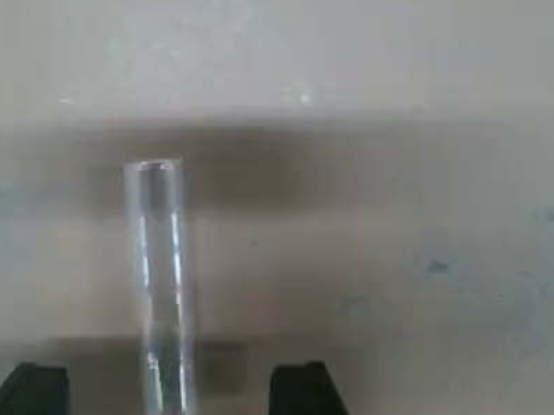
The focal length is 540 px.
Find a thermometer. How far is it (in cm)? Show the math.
Pixel: (165, 335)
Opposite edges: (143, 350), (193, 346)
Apparent size = √((193 - 143)² + (350 - 346)²) = 50 px
Physical size ≈ 1.7 cm
Depth = focal length · physical size / apparent size = 540 · 1.7 / 50 = 18.4 cm
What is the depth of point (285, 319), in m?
0.18
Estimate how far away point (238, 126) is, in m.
0.17
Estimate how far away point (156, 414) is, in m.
0.19
